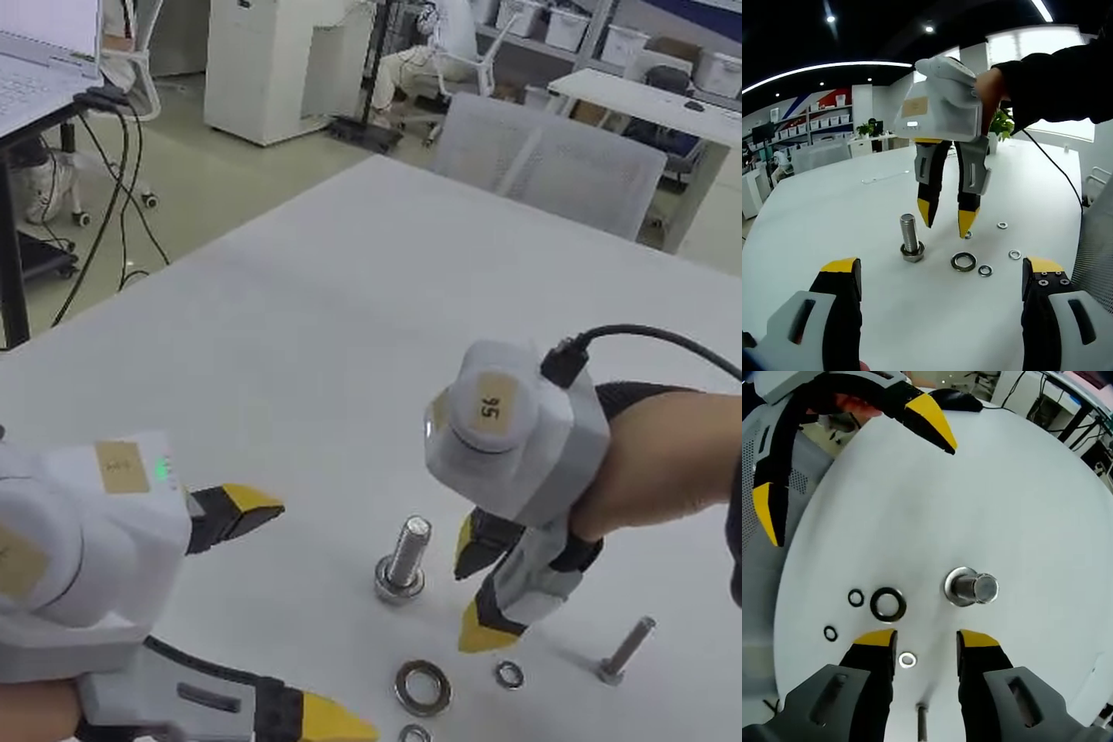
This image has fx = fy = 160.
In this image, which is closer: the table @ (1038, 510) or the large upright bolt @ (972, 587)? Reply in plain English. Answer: The nearer one is the large upright bolt.
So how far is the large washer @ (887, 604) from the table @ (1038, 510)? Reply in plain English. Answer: Around 8.5 inches, point to point.
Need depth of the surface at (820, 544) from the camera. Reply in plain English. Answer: Roughly 6.2 inches from the viewpoint.
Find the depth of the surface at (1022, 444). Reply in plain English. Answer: Somewhere near 7.8 inches.
